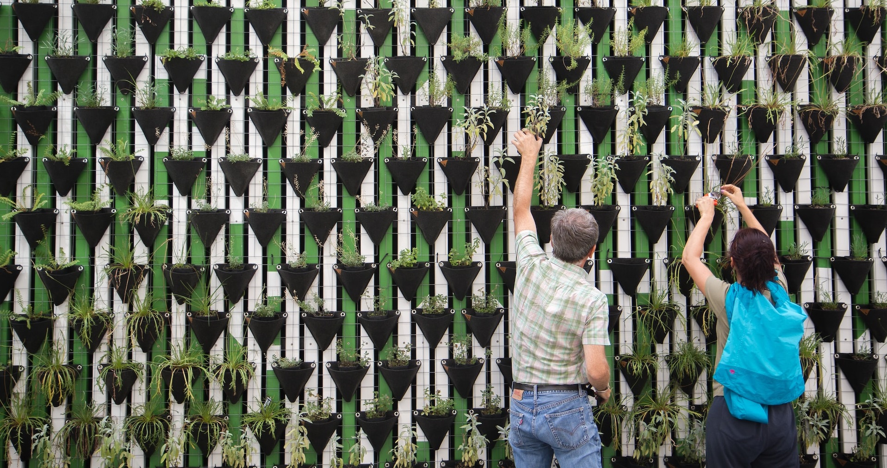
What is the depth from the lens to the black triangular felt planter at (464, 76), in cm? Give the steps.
Edge pixels: (442, 62), (482, 62)
Actual size parallel to the image plane ~ 28.3 cm
Size in pixels = 482 - 442 = 40 px
Focal length ~ 610 px
Depth = focal length * actual size / size in pixels = 610 * 28.3 / 40 = 431.6 cm
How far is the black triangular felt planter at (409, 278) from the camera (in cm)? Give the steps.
Edge pixels: (388, 269), (429, 269)
Actual size parallel to the image plane ~ 28.2 cm
Size in pixels = 429 - 388 = 41 px
Depth = focal length * actual size / size in pixels = 610 * 28.2 / 41 = 419.6 cm
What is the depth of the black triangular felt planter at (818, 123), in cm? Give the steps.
Edge pixels: (813, 104), (813, 143)
Actual size parallel to the image plane ~ 27.7 cm
Size in pixels = 143 - 104 = 39 px
Depth = focal length * actual size / size in pixels = 610 * 27.7 / 39 = 433.3 cm
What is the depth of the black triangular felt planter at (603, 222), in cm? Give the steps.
Edge pixels: (581, 207), (620, 207)
Actual size parallel to the image plane ~ 27.3 cm
Size in pixels = 620 - 581 = 39 px
Depth = focal length * actual size / size in pixels = 610 * 27.3 / 39 = 427.0 cm
